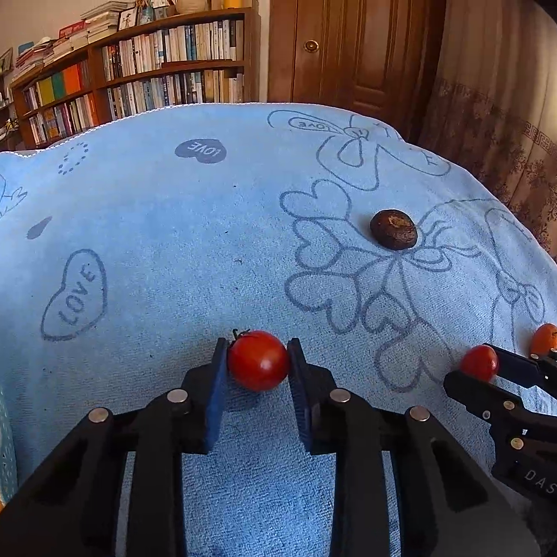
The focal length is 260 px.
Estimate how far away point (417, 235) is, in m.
0.188
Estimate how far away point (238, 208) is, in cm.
21.9
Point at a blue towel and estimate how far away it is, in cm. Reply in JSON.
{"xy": [105, 254], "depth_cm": 18.2}
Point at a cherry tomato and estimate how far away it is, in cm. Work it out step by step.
Location: (258, 358)
Endpoints: (235, 341), (282, 380)
Size in the image = √((282 - 235)² + (380 - 341)²) = 61 px
Real size ≈ 2.7 cm
Depth = focal length × real size / size in the image = 260 × 2.7 / 61 = 11.5 cm
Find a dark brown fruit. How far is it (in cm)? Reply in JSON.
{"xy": [393, 229], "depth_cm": 18.8}
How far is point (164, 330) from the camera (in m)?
0.147
